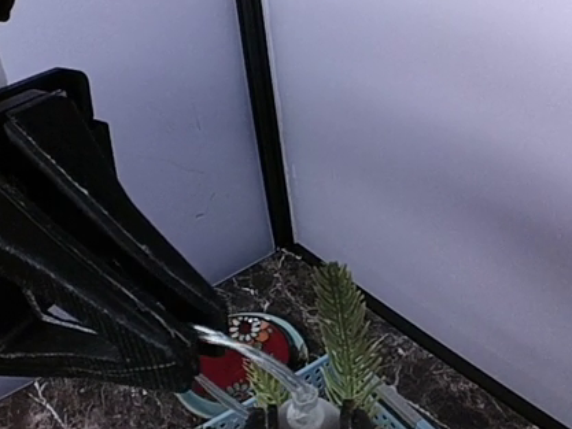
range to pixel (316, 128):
70.8 cm
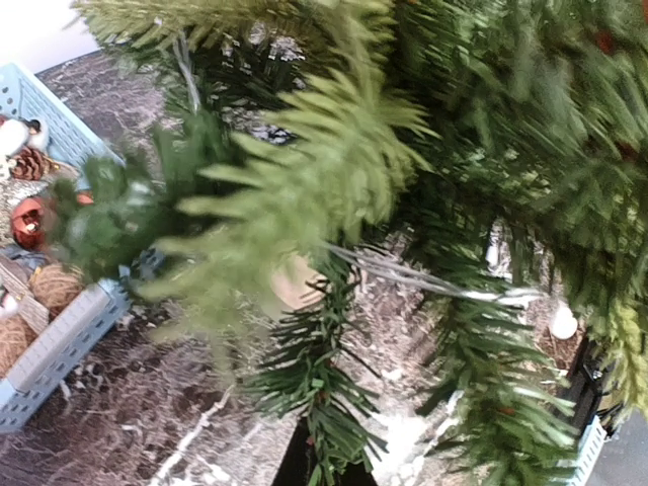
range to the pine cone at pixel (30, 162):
24.0 cm
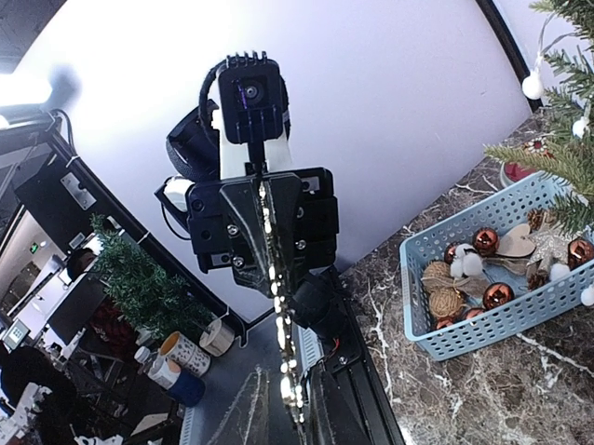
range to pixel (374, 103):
64.9 cm
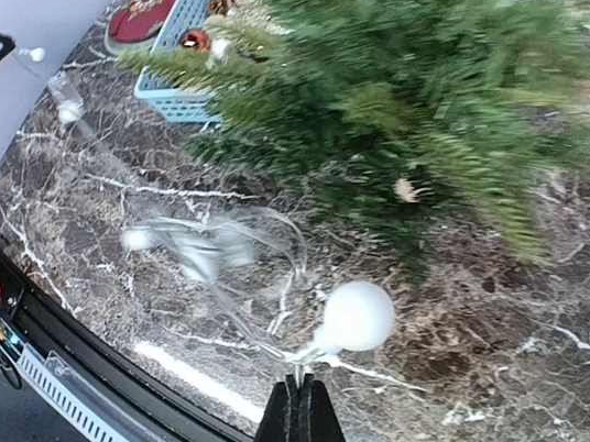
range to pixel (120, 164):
49.1 cm
